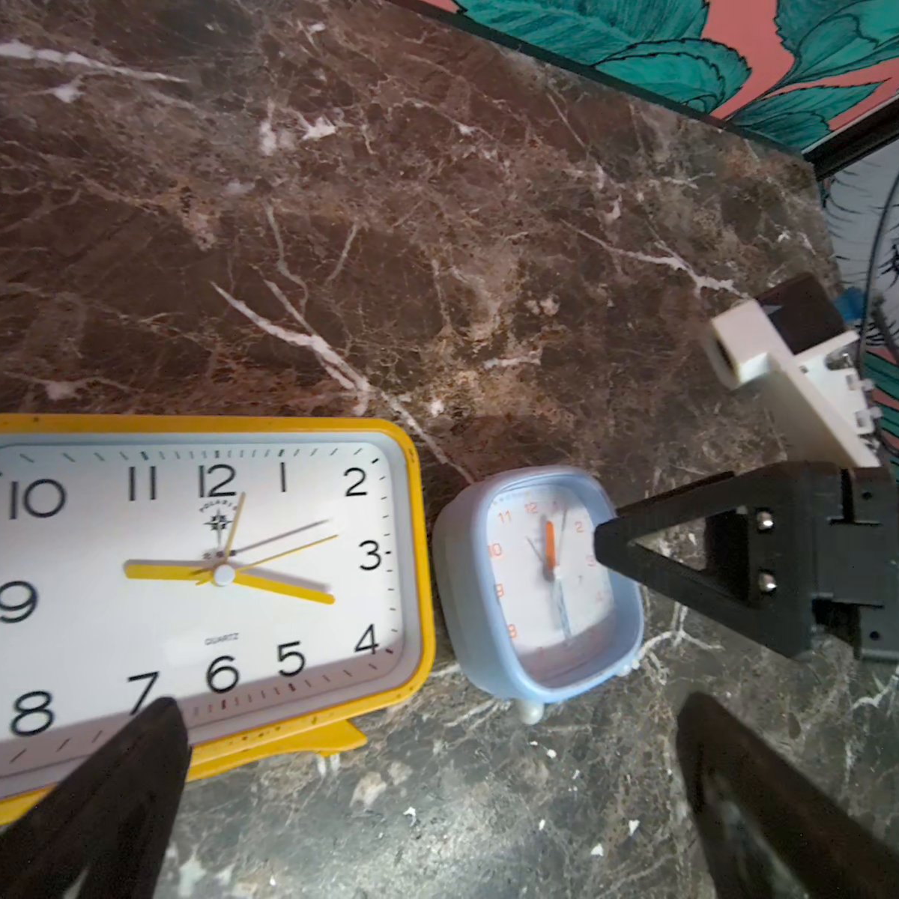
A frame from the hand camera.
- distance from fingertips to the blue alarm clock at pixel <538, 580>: 0.14 m
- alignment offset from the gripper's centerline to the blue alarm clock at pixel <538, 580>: right by 0.05 m; down by 0.07 m
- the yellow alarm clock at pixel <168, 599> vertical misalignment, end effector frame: down by 0.03 m
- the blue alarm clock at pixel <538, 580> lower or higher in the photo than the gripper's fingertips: higher
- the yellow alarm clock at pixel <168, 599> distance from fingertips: 0.11 m
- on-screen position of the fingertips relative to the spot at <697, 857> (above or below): above
